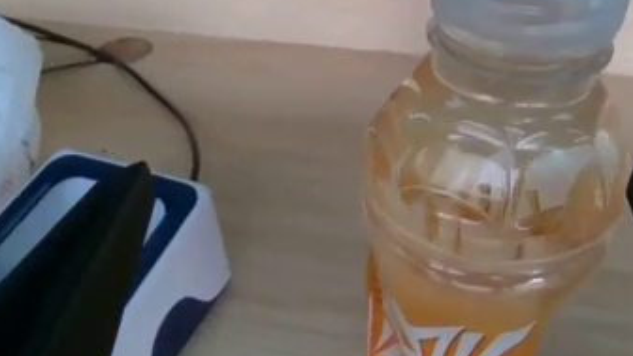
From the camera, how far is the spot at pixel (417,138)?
around 14.3 centimetres
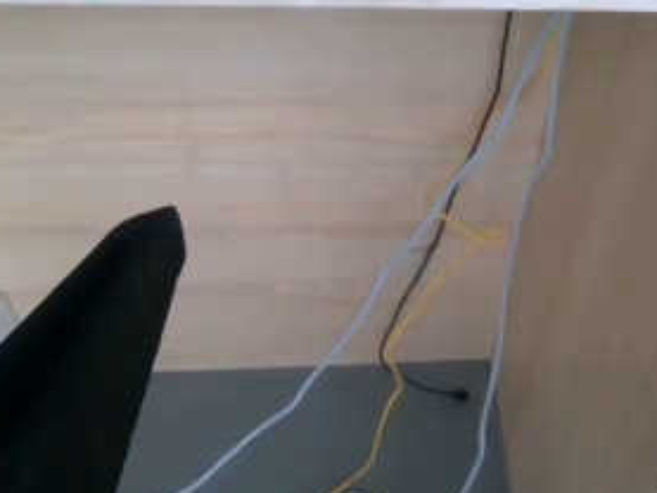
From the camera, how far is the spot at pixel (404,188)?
around 104.9 centimetres
